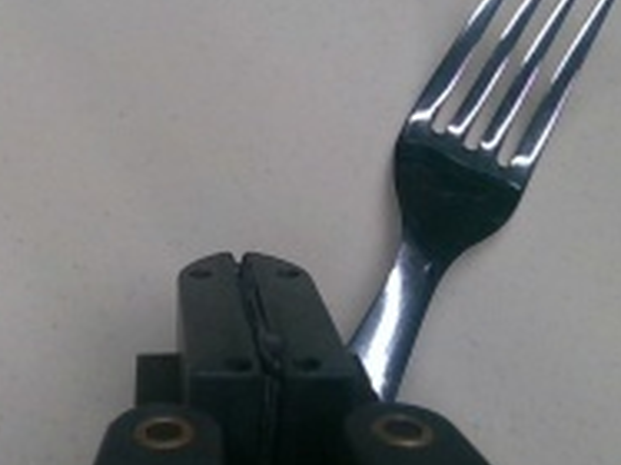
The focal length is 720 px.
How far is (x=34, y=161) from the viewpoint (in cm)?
12.0

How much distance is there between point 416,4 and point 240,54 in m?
0.040

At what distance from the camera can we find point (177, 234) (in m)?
0.120

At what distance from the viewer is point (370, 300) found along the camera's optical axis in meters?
0.124

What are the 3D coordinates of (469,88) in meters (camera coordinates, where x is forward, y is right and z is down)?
(0.149, 0.030, -0.028)

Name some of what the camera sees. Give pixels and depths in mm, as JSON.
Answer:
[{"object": "metal fork", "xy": [469, 121], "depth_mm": 145}]

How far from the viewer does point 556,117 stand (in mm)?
149

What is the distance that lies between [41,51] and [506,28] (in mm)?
93

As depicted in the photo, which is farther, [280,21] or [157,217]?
[280,21]

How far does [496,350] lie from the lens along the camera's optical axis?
12.5 centimetres

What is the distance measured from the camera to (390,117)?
141 mm

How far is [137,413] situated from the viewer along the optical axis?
0.071 m

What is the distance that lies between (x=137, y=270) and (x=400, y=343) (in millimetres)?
44

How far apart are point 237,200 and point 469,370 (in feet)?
0.155

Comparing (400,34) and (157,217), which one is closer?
(157,217)

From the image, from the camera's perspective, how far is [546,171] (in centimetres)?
14.4

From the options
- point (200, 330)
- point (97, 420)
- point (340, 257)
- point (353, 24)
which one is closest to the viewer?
point (200, 330)

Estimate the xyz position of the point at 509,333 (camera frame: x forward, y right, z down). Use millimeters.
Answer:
(127, 32, 17)
